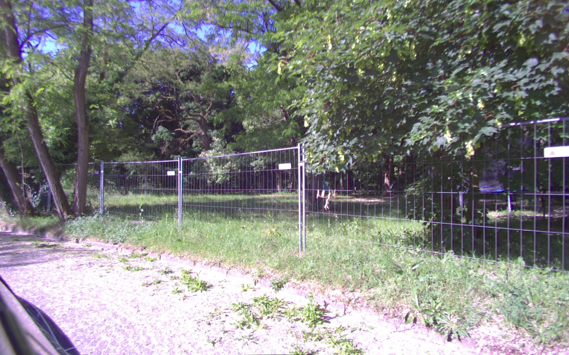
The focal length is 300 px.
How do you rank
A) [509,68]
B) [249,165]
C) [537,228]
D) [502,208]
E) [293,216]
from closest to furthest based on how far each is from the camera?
[509,68], [537,228], [293,216], [502,208], [249,165]

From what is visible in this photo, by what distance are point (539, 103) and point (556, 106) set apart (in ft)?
1.17

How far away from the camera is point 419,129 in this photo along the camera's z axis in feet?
10.1

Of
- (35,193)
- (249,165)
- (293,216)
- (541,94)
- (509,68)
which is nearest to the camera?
(509,68)

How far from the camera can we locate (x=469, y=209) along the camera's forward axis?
505cm

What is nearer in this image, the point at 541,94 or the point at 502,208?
the point at 541,94

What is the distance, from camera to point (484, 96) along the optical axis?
104 inches

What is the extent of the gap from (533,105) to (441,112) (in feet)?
3.67

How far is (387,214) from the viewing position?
35.2 ft

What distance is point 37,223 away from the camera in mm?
9289

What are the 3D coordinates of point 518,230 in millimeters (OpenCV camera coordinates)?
(4440, 983, 5500)

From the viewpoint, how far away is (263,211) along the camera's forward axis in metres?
12.9

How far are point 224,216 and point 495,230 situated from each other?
7.50m

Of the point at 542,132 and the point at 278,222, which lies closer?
the point at 542,132

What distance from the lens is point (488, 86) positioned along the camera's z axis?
2.81 meters

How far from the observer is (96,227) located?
7.73 metres

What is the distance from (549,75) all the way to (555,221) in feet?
22.6

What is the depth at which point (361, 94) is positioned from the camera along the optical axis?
3.57m

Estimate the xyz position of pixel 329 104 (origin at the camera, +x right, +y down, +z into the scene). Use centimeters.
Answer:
(54, -76, 322)

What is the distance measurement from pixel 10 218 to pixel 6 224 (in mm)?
554

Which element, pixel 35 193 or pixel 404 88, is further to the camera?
pixel 35 193

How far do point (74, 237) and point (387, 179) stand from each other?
21.0m

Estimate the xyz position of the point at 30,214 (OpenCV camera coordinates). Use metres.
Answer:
(-8.42, 1.27, 9.97)
